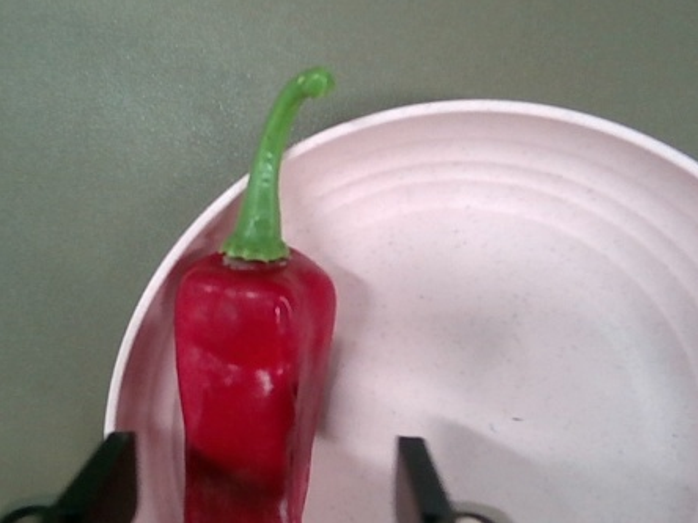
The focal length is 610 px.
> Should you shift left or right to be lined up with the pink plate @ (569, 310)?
Right!
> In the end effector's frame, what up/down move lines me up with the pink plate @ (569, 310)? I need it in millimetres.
Shift 46mm up.
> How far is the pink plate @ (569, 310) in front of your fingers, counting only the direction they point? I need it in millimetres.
About 13mm, forward only.
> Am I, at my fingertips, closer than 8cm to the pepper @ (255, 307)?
Yes.
